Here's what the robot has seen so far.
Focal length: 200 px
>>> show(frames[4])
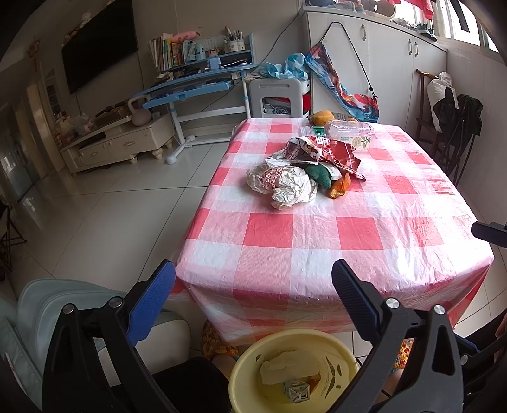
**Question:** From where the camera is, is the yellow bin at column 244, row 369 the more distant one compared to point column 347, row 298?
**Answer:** Yes

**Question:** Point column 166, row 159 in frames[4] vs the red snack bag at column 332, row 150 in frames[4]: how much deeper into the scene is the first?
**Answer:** 1025 millimeters

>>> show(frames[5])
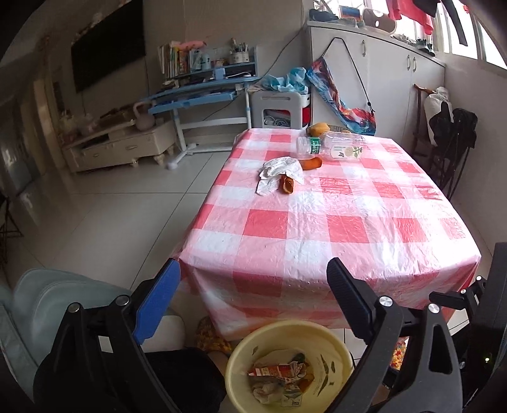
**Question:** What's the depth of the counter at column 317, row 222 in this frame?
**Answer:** 260 millimeters

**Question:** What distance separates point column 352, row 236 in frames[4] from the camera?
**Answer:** 210 millimeters

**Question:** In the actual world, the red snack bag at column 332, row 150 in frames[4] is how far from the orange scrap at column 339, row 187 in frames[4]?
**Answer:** 95 millimeters

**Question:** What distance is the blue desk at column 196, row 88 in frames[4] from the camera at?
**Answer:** 886 millimeters

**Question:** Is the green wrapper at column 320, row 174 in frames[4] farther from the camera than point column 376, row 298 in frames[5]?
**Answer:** Yes

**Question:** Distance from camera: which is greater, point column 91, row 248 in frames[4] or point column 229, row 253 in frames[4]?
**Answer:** Point column 91, row 248 in frames[4]

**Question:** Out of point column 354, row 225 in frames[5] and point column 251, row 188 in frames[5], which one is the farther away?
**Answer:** Point column 251, row 188 in frames[5]

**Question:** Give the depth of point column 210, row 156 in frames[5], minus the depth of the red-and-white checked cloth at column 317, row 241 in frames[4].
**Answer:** 1278 millimeters

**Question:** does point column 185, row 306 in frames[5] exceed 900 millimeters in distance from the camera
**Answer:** No

